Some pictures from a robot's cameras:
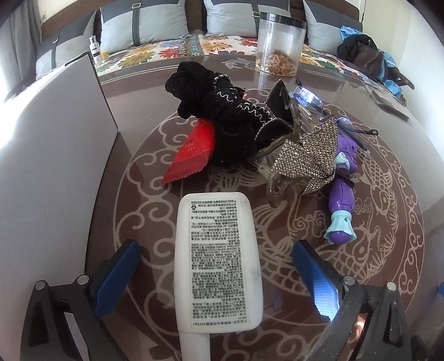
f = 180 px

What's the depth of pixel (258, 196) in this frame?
13.3 cm
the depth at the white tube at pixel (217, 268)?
8.9 cm
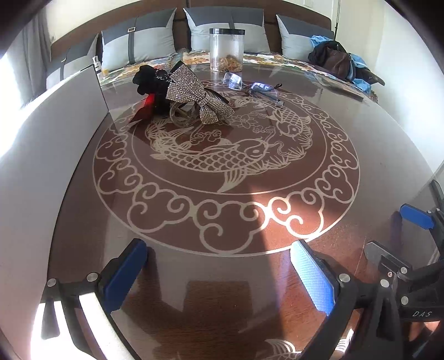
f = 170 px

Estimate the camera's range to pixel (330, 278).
6.3 cm
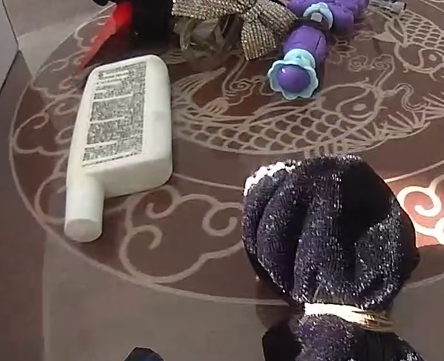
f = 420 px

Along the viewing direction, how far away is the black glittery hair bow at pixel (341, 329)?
10.2 cm
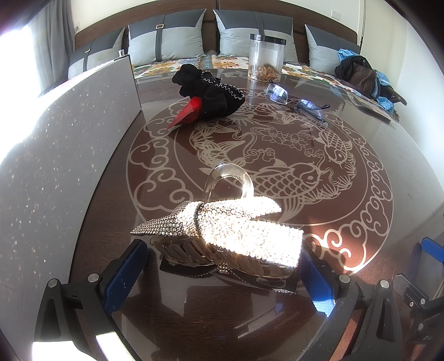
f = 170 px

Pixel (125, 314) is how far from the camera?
8.2 cm
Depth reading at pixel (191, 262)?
9.5 cm
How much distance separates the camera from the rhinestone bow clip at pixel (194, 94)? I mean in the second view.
15.3 cm
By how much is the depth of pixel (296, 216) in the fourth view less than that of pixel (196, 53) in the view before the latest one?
12.8 cm
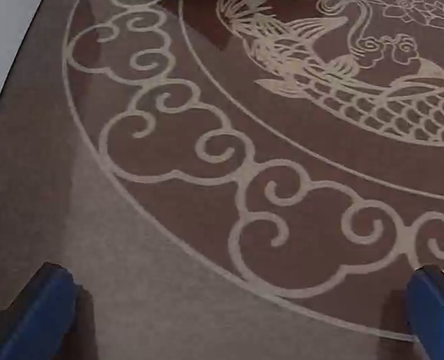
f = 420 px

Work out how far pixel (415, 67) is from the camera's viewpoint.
16.4 cm
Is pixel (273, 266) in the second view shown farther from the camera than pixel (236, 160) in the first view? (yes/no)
No
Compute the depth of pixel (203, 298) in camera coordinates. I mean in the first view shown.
7.9 cm
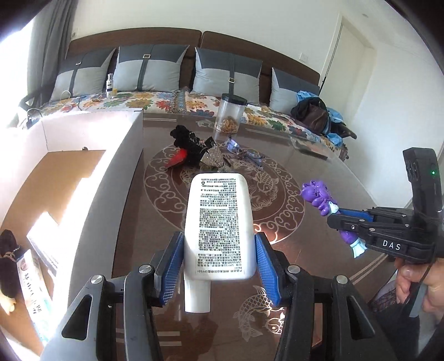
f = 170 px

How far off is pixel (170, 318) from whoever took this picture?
15.4 cm
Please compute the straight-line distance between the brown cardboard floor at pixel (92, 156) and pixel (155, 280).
37.5 cm
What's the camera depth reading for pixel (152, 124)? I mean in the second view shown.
19.9 cm
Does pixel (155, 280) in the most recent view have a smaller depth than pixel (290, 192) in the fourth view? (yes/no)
Yes
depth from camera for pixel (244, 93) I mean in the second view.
25.4 cm
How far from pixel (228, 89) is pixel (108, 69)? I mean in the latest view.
100.2 cm
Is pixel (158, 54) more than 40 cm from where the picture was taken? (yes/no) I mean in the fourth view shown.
Yes
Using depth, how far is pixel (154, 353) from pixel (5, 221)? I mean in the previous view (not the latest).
6.8 cm
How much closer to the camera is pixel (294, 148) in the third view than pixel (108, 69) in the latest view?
70.9 cm
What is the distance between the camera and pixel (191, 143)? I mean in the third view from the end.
17.9 cm
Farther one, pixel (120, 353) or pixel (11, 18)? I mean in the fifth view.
Pixel (11, 18)
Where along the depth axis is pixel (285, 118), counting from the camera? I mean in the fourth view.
21.7 cm
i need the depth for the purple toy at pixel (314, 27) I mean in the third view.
22.3 cm
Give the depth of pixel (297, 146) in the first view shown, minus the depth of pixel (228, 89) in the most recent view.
-103.5 cm
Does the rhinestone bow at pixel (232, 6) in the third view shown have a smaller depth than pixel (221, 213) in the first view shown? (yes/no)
No
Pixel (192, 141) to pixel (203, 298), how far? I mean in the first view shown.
10.5 cm
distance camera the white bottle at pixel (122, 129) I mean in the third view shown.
19.0 cm
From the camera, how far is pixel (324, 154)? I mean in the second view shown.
16.9 cm
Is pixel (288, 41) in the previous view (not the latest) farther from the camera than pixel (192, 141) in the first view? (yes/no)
Yes
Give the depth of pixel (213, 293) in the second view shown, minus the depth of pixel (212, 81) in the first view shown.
-3.0 cm
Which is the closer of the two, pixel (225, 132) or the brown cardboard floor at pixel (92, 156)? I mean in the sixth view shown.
The brown cardboard floor at pixel (92, 156)
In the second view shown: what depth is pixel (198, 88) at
15.0 cm
